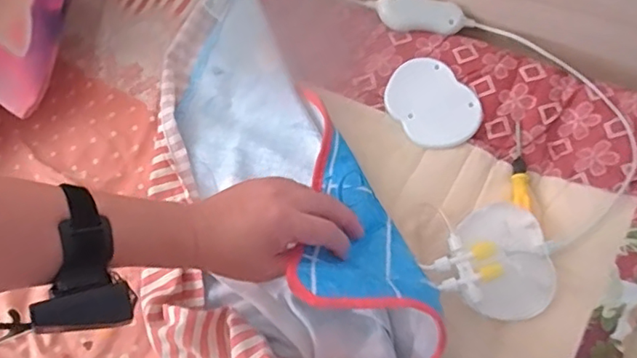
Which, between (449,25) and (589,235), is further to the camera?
(449,25)

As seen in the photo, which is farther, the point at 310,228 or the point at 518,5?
the point at 518,5

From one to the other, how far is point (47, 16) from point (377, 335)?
1.485ft

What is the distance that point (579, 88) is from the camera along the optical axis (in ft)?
1.919

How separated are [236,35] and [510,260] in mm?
384

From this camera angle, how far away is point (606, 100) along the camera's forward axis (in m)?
0.566

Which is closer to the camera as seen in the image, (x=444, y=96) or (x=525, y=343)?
(x=525, y=343)

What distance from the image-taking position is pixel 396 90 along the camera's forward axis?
1.978ft

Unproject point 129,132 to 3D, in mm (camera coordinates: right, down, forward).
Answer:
(-208, -51, 625)

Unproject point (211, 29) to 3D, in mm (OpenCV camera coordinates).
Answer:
(-123, -172, 657)

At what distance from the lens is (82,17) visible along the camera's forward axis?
2.332ft

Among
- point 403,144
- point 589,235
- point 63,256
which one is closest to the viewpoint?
point 63,256

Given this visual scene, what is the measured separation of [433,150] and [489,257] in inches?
5.22

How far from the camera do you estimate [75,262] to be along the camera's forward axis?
417mm

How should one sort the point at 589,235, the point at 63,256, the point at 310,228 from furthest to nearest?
the point at 589,235
the point at 310,228
the point at 63,256

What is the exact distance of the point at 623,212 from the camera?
20.47 inches

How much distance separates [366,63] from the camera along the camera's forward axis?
0.623m

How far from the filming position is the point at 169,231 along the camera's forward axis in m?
0.450

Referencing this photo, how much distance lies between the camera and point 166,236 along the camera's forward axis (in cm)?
45.1

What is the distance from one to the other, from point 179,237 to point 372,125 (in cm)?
24.2

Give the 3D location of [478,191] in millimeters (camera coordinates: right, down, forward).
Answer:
(161, 12, 571)

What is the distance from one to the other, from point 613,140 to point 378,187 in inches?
9.02

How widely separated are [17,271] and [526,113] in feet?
1.583
